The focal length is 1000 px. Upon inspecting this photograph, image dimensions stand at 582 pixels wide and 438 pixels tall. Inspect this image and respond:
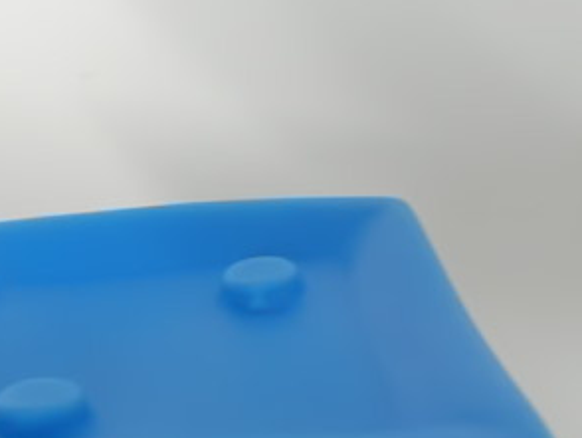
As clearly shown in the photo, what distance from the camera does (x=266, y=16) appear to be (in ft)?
0.595

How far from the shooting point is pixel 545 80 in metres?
0.190

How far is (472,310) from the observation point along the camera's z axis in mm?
204

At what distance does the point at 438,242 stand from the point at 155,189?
2.20 inches

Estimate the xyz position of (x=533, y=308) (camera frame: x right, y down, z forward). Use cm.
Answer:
(4.7, 1.7, 20.4)

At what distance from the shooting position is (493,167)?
0.194 meters

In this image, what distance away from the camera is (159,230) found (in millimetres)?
104

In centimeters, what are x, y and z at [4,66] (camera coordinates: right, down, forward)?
(-5.2, -2.8, 18.0)

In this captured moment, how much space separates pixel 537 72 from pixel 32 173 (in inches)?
3.77

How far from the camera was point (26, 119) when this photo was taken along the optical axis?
18.3 centimetres

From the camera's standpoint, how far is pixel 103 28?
0.179 meters

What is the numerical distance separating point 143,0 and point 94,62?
0.048ft

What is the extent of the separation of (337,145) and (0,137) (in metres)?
0.063

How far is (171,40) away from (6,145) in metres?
0.037

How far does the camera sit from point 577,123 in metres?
0.193

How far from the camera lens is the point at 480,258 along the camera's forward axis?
0.656 ft

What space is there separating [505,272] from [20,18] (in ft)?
0.343

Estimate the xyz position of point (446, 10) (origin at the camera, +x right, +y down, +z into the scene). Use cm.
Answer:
(2.8, -3.8, 18.4)
